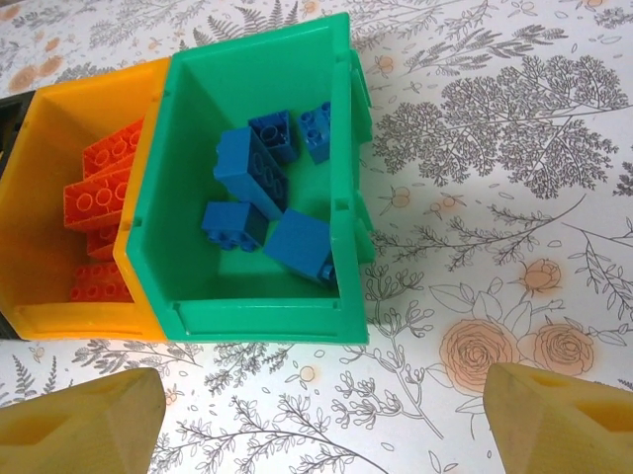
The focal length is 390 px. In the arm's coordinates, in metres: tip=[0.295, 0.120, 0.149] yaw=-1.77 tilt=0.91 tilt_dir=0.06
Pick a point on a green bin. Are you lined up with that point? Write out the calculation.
Green bin: at (267, 326)
Going straight down, the gripper lands at: (398, 398)
Gap right in the image ≈ -0.063 m
Gap up in the image ≈ 0.037 m
Image right, in the arm's axes = (cos(yaw), sin(yaw)) = (cos(-1.77), sin(-1.77)) = (-0.198, -0.980)
Image up, in the arm's axes = (-sin(yaw), cos(yaw)) = (0.980, -0.198)
Move = gap right · image right + gap up · image up = -0.063 · (-0.198, -0.980) + 0.037 · (0.980, -0.198) = (0.049, 0.054) m
Target = tip + move = (0.295, 0.120) + (0.049, 0.054) = (0.344, 0.174) m
Length of the move = √(0.049² + 0.054²) = 0.073 m
Lined up (within 0.02 m)? 0.073 ≥ 0.02, so no
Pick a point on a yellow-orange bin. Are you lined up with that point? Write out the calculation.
Yellow-orange bin: at (59, 318)
Going straight down, the gripper lands at: (398, 398)
Gap right in the image ≈ -0.208 m
Gap up in the image ≈ 0.052 m
Image right, in the arm's axes = (cos(yaw), sin(yaw)) = (cos(-1.77), sin(-1.77)) = (-0.198, -0.980)
Image up, in the arm's axes = (-sin(yaw), cos(yaw)) = (0.980, -0.198)
Move = gap right · image right + gap up · image up = -0.208 · (-0.198, -0.980) + 0.052 · (0.980, -0.198) = (0.092, 0.194) m
Target = tip + move = (0.295, 0.120) + (0.092, 0.194) = (0.387, 0.314) m
Length of the move = √(0.092² + 0.194²) = 0.215 m
Lined up (within 0.02 m)? 0.215 ≥ 0.02, so no
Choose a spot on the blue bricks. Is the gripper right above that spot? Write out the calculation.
Blue bricks: at (252, 188)
Going straight down, the gripper lands at: (398, 398)
Gap right in the image ≈ -0.068 m
Gap up in the image ≈ 0.117 m
Image right, in the arm's axes = (cos(yaw), sin(yaw)) = (cos(-1.77), sin(-1.77)) = (-0.198, -0.980)
Image up, in the arm's axes = (-sin(yaw), cos(yaw)) = (0.980, -0.198)
Move = gap right · image right + gap up · image up = -0.068 · (-0.198, -0.980) + 0.117 · (0.980, -0.198) = (0.128, 0.043) m
Target = tip + move = (0.295, 0.120) + (0.128, 0.043) = (0.423, 0.163) m
Length of the move = √(0.128² + 0.043²) = 0.135 m
Lined up (within 0.02 m)? 0.135 ≥ 0.02, so no
